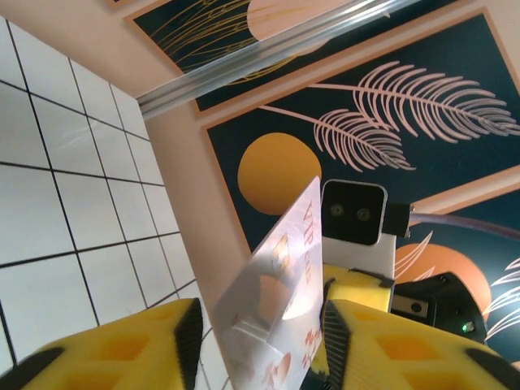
Prompt: How far forward of the tool tip is the tile at pixel 31,213, along the tool axis? Use a full sentence.
Response: Along where the gripper points, the separation between its tips and the tile at pixel 31,213 is 0.212 metres.

Prompt: Does aligning the hand with the tile at pixel 31,213 involve moving right?
Response: No.

